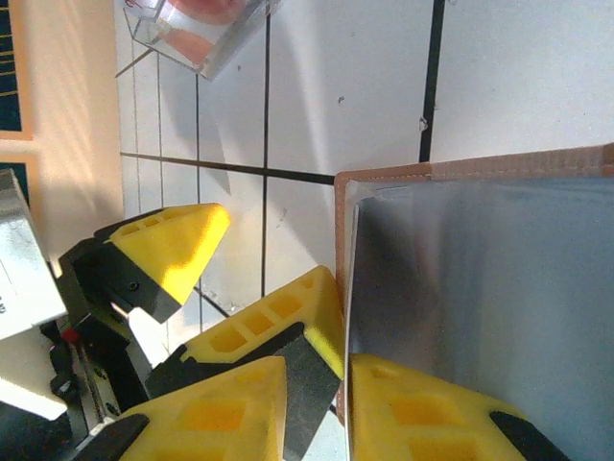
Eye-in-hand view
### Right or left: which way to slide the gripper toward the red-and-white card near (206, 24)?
Left.

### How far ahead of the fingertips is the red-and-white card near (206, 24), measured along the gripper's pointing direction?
16.0 cm.

